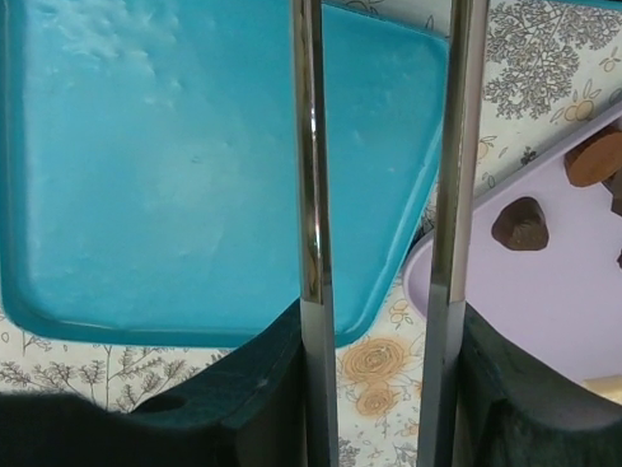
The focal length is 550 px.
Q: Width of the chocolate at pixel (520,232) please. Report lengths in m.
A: About 0.029 m.
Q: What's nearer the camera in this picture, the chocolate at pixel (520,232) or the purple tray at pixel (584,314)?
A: The chocolate.
